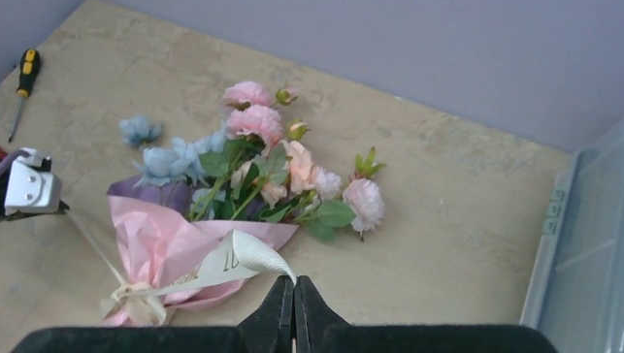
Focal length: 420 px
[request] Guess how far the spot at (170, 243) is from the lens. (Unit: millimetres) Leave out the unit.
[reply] 477
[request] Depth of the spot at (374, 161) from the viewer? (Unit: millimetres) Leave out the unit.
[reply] 616
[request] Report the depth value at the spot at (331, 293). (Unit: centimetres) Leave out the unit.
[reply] 53.0
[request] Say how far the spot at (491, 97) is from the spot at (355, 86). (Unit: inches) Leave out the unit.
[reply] 8.1
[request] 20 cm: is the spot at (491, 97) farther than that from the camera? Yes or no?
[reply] yes
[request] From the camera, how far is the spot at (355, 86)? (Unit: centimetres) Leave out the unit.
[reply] 68.4
